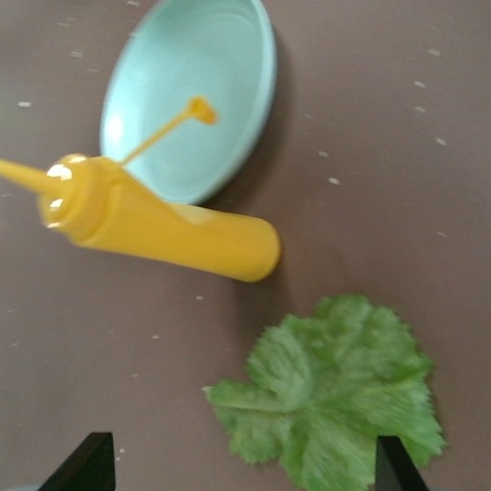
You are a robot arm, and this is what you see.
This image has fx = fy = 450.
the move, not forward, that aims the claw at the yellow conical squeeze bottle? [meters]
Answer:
0.073 m left and 0.091 m up
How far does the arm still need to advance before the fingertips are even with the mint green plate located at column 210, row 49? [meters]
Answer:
0.247 m
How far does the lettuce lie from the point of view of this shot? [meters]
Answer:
0.271 m
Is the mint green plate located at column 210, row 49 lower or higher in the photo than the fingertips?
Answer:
higher
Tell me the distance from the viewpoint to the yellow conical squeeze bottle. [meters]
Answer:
0.203 m
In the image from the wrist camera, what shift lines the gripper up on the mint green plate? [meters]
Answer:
0.046 m left and 0.231 m up
